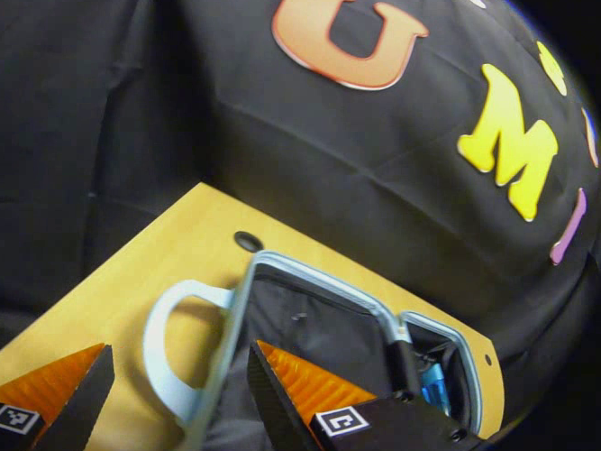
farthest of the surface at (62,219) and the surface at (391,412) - the surface at (62,219)
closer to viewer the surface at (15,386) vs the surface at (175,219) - the surface at (15,386)
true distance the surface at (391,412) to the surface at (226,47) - 58.2 cm
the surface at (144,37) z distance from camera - 37.4 cm
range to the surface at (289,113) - 50.3 cm
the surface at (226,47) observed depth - 43.0 cm
